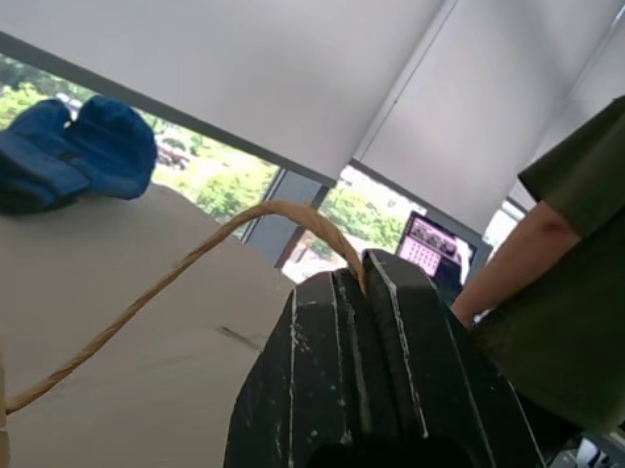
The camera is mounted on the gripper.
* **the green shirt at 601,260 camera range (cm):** 92
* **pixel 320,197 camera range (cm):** 178
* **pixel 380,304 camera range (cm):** 8
